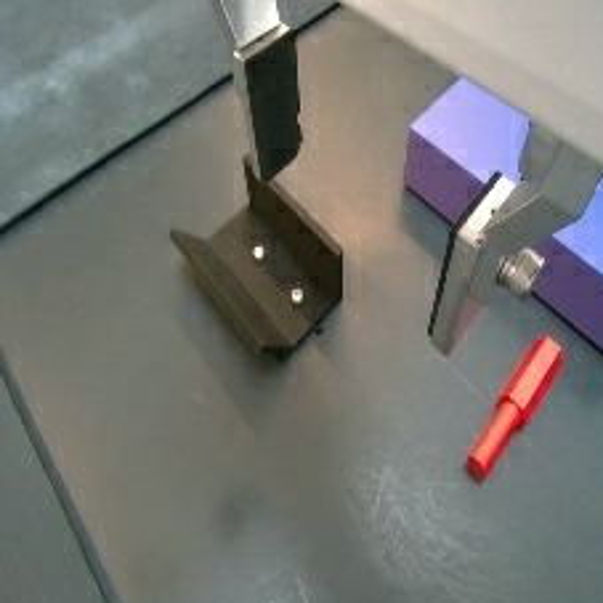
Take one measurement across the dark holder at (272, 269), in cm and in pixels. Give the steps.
Actual span ≈ 11.6 cm
Edge pixels: (227, 226), (319, 321)
Apparent span = sqrt((319 - 227)^2 + (321 - 226)^2) = 132 px
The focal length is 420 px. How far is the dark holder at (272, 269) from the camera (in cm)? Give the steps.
Depth = focal length * actual span / apparent span = 420 * 11.6 / 132 = 36.9 cm
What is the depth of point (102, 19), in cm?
42.2
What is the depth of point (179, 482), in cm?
29.1
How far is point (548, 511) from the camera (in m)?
0.281
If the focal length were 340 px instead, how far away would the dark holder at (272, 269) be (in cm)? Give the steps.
Depth = focal length * actual span / apparent span = 340 * 11.6 / 132 = 29.9 cm
